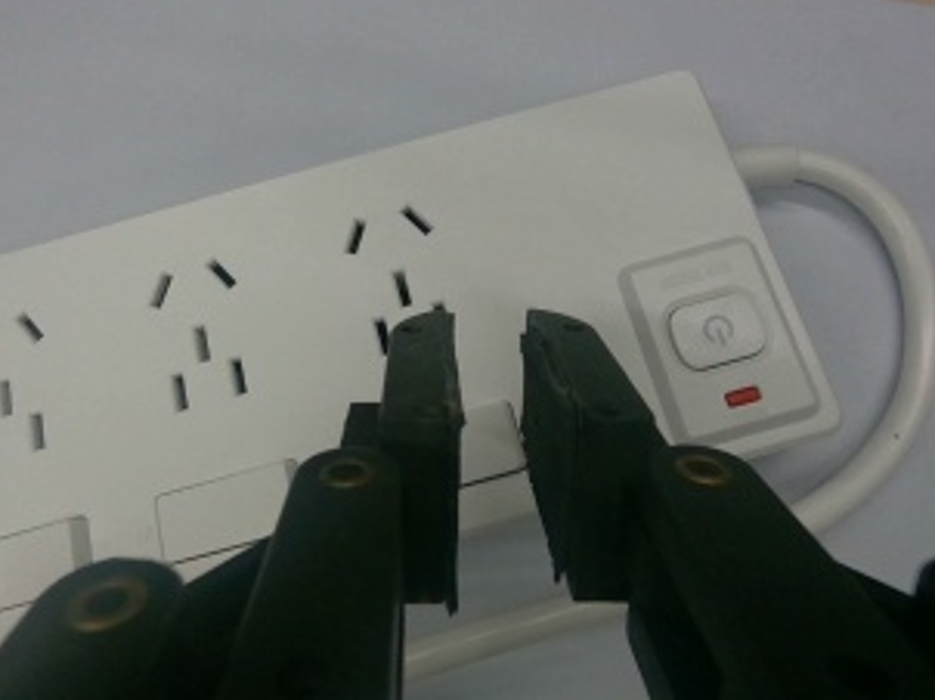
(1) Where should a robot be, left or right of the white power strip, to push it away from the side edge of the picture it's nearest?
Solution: left
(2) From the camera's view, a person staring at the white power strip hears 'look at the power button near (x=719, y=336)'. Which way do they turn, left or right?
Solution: right
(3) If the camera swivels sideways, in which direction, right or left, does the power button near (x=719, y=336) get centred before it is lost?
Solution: right
